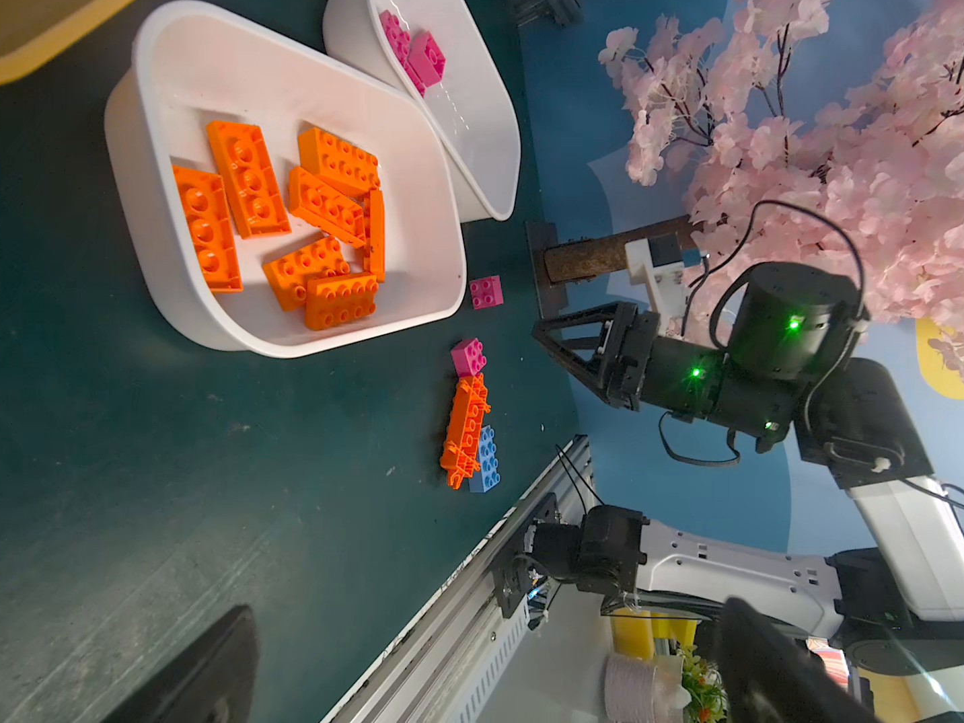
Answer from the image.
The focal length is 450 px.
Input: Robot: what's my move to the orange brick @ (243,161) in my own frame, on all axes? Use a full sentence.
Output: The TCP reaches the orange brick @ (243,161) after a tool-frame translation of 0.149m left, 0.066m up and 0.242m forward.
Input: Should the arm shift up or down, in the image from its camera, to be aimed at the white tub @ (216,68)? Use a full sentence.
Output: Going by the hand-eye camera, the hand must shift toward the white tub @ (216,68) up.
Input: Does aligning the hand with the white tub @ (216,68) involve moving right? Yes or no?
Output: No.
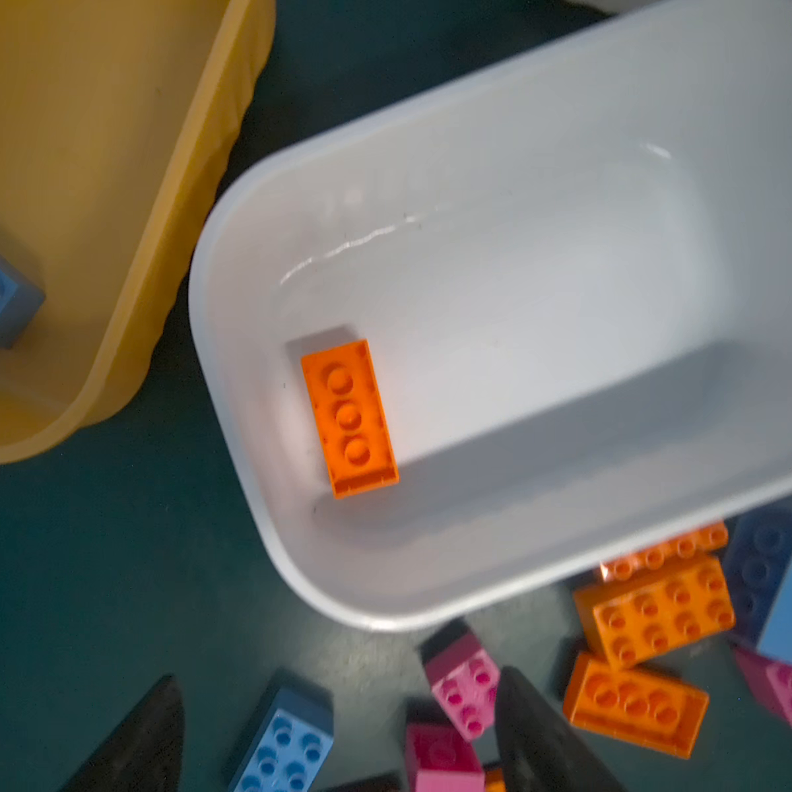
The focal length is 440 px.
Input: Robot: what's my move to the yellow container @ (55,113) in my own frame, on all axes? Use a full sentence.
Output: The TCP reaches the yellow container after a tool-frame translation of 0.127m left, 0.119m up and 0.184m forward.
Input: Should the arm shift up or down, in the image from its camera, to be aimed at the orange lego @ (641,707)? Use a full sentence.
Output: Going by the hand-eye camera, the hand must shift toward the orange lego @ (641,707) down.
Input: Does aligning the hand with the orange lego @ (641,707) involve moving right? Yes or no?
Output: Yes.
